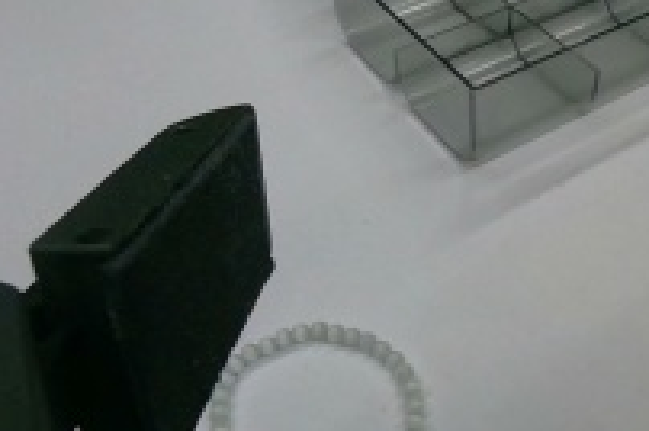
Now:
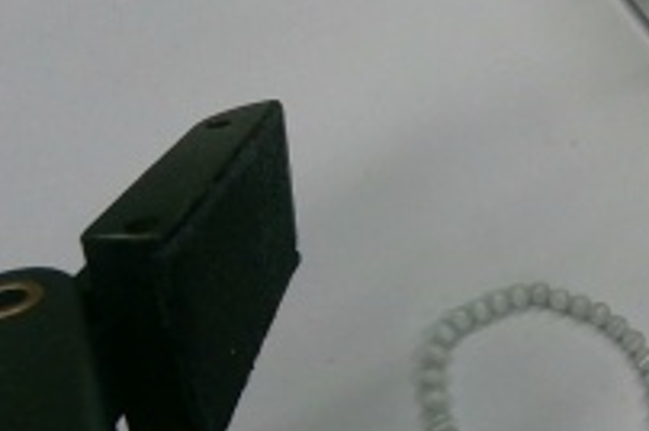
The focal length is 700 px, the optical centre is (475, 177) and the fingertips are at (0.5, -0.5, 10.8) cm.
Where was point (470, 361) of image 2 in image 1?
[255, 386]
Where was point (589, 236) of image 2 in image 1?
[368, 286]
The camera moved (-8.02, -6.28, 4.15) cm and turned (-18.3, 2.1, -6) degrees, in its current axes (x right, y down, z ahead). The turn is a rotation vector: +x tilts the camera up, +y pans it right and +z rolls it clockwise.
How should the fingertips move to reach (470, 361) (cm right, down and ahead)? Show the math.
Match in image 1: (255, 386)
Lens distortion: small
Corrected for the turn = (255, 386) rotated by (18.3, -2.1, 6) degrees = (226, 133)
Disparity in x = 226 - 470 = -244 px
Pixels from centre = 226 - 475 = -249 px
Depth = (focal length × move right - pixels from centre × move ahead) / disparity = (700 × (-8.02) - (-249) × 4.15) / (-244) = (-5614 - (-1033.35)) / (-244) = -4580.65 / (-244) = 18.8 cm
Right of the camera = (x - centre x) × depth / focal length = (470 - 475) × 18.8 / 700 = -0.1 cm
Down from the camera = (y - centre y) × depth / focal length = (361 - 177) × 18.8 / 700 = 4.9 cm
Offset = (right, down, depth) - fingertips = (-0.1, 4.9, 18.8) - (0.5, -0.5, 10.8) = (-0.6, 5.4, 8.0) cm
Between the fingers? no
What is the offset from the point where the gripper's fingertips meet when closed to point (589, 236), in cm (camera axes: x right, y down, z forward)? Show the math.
Match in image 1: (368, 286)
Lens distortion: small
Corrected for the turn = (368, 286) rotated by (18.3, -2.1, 6) degrees = (342, 47)
Disparity in x = 342 - 589 = -247 px
Pixels from centre = 342 - 475 = -133 px
Depth = (focal length × move right - pixels from centre × move ahead) / disparity = (700 × (-8.02) - (-133) × 4.15) / (-247) = (-5614 - (-551.95)) / (-247) = -5062.05 / (-247) = 20.5 cm
Right of the camera = (x - centre x) × depth / focal length = (589 - 475) × 20.5 / 700 = 3.3 cm
Down from the camera = (y - centre y) × depth / focal length = (236 - 177) × 20.5 / 700 = 1.7 cm
Offset = (right, down, depth) - fingertips = (3.3, 1.7, 20.5) - (0.5, -0.5, 10.8) = (2.8, 2.2, 9.7) cm
Between the fingers? no
